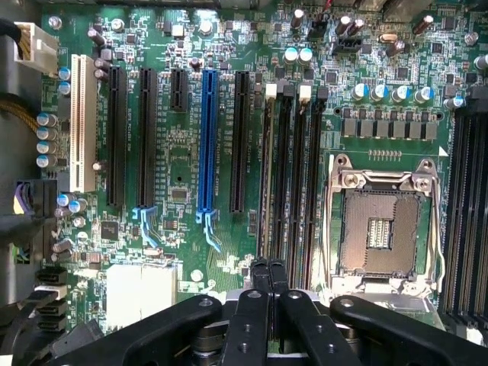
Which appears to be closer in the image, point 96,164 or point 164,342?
point 164,342

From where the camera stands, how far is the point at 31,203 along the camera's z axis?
0.179 metres

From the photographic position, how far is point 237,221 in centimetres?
20.1

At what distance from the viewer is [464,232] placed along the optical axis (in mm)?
197

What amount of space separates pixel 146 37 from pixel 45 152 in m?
0.100

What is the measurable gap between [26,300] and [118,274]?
57mm

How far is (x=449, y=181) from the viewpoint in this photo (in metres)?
0.196

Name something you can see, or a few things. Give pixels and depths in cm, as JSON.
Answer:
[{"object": "empty silver chip socket", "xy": [378, 221], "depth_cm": 19.7}]

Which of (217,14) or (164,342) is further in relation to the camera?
(217,14)

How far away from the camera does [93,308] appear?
20.7cm

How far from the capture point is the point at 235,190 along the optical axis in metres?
0.196

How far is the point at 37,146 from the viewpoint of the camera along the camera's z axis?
0.631 feet

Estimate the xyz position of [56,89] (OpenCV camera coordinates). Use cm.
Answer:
(-12.5, -6.5, 19.8)

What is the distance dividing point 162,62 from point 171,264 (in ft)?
0.442

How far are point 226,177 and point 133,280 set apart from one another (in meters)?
0.093

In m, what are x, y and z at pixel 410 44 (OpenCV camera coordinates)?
(0.108, -0.091, 0.191)

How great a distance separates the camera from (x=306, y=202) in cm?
19.7
